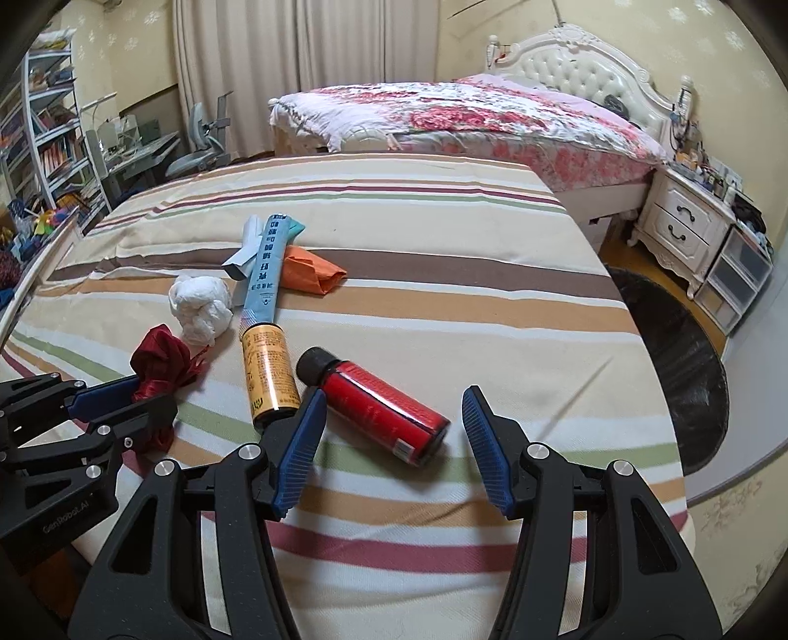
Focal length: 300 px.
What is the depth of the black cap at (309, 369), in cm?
13.5
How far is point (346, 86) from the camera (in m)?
1.439
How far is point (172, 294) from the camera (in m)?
0.149
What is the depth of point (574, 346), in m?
0.153
